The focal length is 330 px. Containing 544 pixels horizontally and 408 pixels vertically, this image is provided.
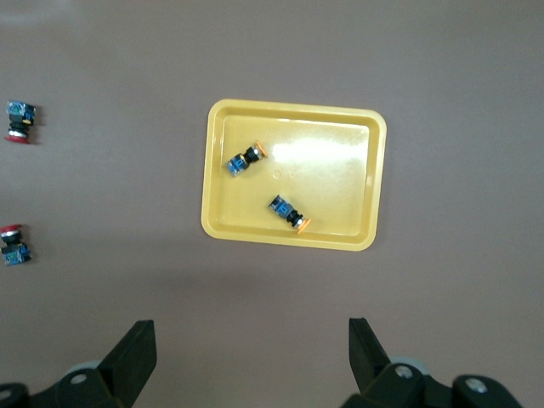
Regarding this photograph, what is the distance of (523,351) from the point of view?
0.644 metres

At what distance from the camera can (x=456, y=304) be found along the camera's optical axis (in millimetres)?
644

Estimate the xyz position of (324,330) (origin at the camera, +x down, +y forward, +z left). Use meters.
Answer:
(0.251, 0.659, -0.101)

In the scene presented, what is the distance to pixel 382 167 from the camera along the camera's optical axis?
633 mm

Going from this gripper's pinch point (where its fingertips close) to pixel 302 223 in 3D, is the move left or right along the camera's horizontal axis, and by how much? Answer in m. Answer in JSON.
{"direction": "right", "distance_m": 0.065}

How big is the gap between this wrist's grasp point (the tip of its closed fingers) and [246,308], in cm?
52.4

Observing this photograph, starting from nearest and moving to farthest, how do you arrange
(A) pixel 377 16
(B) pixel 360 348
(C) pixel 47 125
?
(B) pixel 360 348, (A) pixel 377 16, (C) pixel 47 125

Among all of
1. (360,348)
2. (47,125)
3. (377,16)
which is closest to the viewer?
(360,348)

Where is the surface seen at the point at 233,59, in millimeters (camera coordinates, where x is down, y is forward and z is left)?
(-283, 633, 79)

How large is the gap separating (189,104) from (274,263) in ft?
1.172

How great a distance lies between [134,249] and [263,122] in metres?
0.363

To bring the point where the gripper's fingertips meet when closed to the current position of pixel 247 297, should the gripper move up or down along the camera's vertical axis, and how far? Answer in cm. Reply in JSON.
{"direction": "down", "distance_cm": 12.7}

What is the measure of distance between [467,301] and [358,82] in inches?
18.85

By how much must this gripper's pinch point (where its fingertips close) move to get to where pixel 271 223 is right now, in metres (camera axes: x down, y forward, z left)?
(-0.025, 0.488, -0.006)

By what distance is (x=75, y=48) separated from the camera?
64.5cm

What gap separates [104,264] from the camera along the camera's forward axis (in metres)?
0.671

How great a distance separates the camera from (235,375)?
0.673 meters

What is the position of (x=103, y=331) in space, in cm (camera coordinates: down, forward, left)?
(26.2, 68.0, 35.6)

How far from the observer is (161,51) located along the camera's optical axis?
63.8 centimetres

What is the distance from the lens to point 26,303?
68.3 centimetres

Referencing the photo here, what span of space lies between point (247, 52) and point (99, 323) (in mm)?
627

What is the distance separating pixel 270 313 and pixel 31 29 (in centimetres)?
73.7

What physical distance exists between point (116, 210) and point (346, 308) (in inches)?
19.74

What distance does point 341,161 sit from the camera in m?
0.637

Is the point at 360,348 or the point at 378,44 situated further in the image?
the point at 378,44

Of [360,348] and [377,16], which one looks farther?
[377,16]
